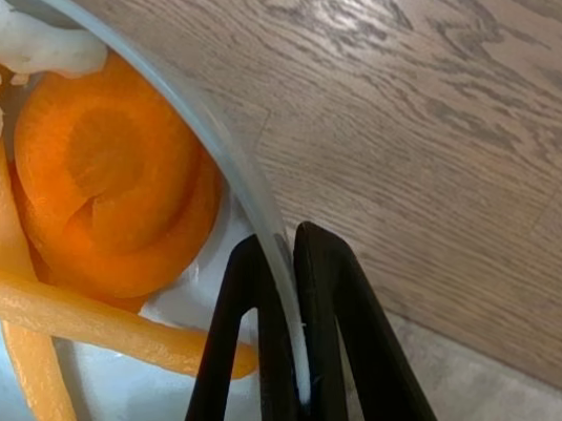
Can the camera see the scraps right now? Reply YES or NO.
YES.
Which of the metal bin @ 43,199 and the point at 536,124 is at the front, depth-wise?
I can't spot any metal bin.
